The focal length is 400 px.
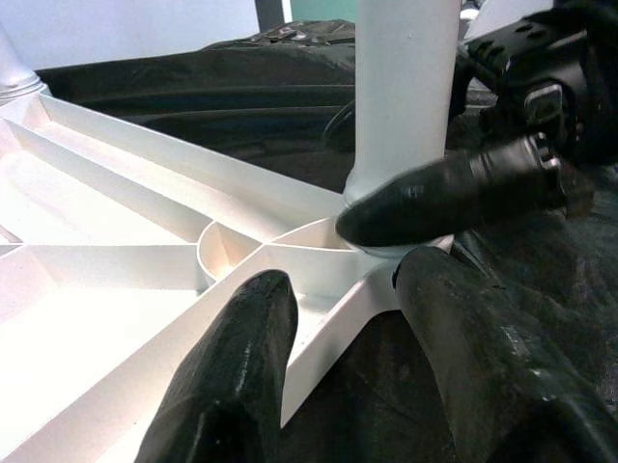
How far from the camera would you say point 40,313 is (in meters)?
0.176

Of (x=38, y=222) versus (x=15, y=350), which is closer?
(x=15, y=350)

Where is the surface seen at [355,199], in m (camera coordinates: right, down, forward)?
(0.016, -0.012, 0.147)

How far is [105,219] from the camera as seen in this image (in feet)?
0.761

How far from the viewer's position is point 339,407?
0.437ft

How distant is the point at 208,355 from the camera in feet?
0.209

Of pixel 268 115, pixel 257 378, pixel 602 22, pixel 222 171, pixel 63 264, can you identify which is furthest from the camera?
pixel 268 115

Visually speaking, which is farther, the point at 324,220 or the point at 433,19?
the point at 324,220

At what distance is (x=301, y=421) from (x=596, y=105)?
14.6 centimetres

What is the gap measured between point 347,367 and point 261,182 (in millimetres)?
117

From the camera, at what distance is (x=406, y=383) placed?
137 mm

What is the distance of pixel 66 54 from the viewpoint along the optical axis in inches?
20.95

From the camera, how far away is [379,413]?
13.0 cm

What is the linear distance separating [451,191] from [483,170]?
0.038 feet

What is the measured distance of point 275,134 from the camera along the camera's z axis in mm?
323

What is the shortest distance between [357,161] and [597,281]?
0.119m

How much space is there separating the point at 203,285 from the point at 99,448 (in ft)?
0.233

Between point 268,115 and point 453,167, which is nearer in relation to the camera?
point 453,167

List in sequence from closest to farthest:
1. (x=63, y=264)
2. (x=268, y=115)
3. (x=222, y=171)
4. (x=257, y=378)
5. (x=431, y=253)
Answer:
(x=257, y=378)
(x=431, y=253)
(x=63, y=264)
(x=222, y=171)
(x=268, y=115)

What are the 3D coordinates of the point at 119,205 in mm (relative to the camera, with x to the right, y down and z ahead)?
(-120, -16, 241)

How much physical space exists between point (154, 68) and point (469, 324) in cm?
47.4

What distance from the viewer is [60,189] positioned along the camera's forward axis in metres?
0.269

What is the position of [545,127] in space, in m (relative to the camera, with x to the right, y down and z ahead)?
(0.080, -0.036, 0.134)
